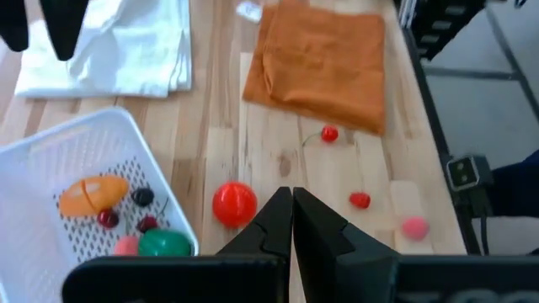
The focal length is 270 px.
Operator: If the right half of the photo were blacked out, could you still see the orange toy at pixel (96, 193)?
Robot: yes
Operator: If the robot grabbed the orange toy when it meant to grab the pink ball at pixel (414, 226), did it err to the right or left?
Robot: left
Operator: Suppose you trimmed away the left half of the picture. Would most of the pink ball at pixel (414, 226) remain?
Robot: yes
